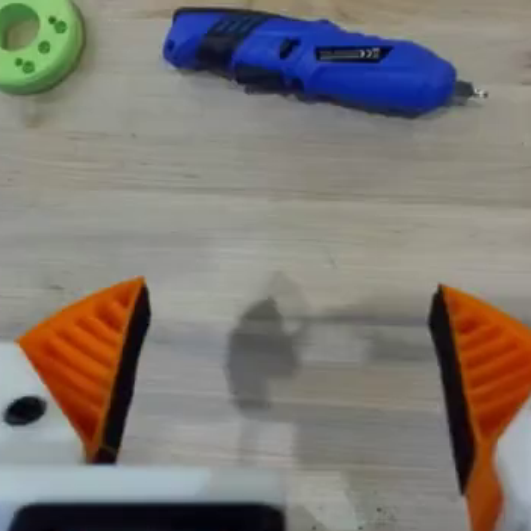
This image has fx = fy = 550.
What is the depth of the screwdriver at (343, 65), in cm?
39.4
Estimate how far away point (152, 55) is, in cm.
42.4
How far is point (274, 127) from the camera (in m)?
0.412
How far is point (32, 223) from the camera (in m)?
0.416
